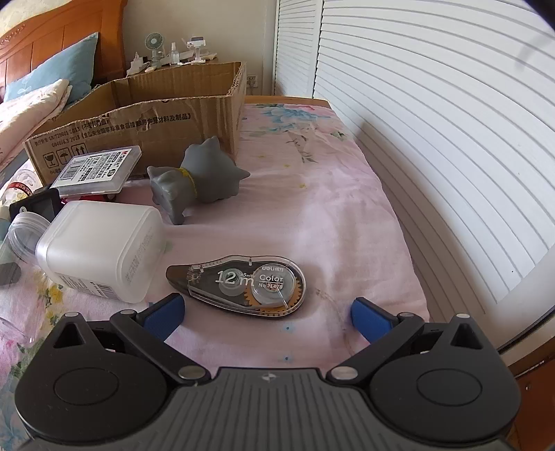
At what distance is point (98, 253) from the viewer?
12.4cm

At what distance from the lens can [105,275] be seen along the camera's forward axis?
0.403ft

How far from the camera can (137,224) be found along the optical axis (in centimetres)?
14.1

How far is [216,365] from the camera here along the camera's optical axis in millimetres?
125

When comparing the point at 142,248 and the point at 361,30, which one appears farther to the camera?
the point at 361,30

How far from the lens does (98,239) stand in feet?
0.43

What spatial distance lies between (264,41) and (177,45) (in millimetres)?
497

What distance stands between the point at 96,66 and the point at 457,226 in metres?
1.57

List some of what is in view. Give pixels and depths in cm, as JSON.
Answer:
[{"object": "correction tape dispenser", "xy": [242, 284], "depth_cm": 14.6}]

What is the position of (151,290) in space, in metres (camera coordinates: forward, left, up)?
(0.156, 0.077, -0.035)

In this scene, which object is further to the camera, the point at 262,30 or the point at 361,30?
the point at 262,30

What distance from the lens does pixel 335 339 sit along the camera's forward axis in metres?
0.13

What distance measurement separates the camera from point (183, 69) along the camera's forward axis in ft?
1.17

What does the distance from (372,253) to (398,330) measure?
0.11m

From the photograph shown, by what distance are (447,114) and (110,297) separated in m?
0.41

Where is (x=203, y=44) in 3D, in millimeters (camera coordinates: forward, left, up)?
(962, 314, 931)

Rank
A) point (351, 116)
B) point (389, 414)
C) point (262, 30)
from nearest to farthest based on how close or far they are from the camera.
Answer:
point (389, 414), point (351, 116), point (262, 30)

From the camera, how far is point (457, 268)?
28.3 centimetres
